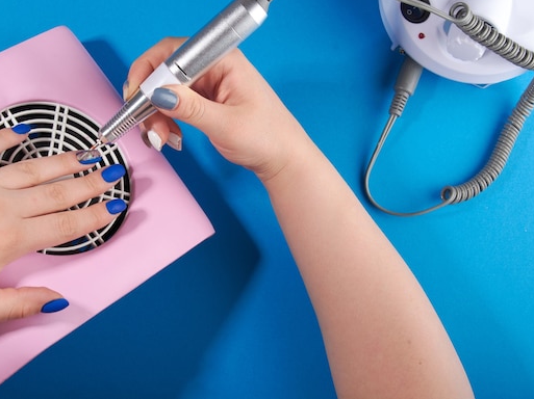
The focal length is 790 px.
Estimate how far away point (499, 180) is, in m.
0.577
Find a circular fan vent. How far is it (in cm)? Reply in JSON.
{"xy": [58, 141], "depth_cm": 49.3}
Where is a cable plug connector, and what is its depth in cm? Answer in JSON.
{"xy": [405, 85], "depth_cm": 55.4}
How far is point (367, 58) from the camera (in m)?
0.577
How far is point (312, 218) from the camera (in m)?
0.493
